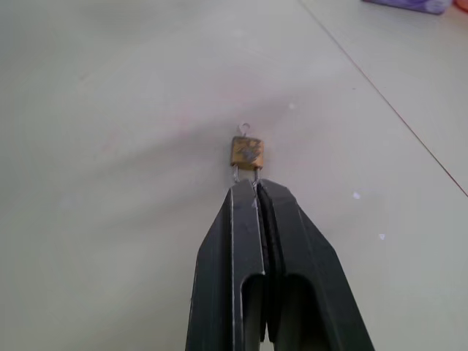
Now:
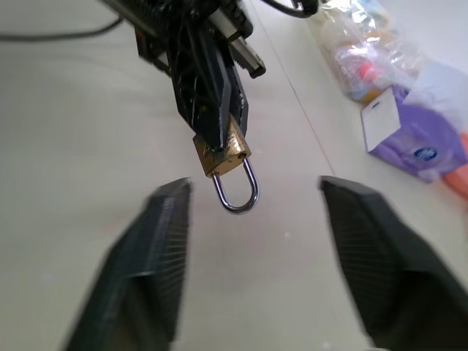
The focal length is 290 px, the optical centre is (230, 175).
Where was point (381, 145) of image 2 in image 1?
out of view
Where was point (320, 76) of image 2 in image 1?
out of view
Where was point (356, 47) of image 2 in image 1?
out of view
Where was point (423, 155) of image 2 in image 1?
out of view
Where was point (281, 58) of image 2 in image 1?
out of view
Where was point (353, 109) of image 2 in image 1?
out of view
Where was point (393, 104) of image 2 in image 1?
out of view
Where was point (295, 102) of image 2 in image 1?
out of view
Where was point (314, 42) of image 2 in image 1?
out of view
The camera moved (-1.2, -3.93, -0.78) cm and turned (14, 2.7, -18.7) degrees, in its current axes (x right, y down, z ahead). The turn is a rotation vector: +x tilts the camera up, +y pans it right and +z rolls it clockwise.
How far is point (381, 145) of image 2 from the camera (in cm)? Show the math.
In image 1: out of view, so can't triangulate
Estimated depth: about 34.8 cm
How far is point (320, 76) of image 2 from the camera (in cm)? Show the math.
In image 1: out of view, so can't triangulate
Estimated depth: about 42.5 cm
